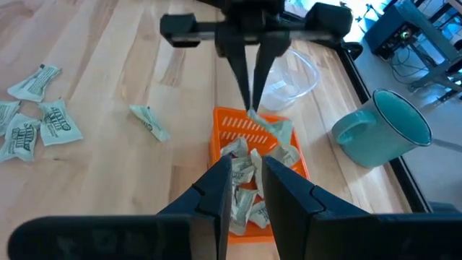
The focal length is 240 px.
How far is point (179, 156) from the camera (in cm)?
29.1
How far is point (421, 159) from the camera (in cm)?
204.7
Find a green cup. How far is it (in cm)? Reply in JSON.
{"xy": [377, 133], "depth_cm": 35.3}
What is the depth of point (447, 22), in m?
3.014
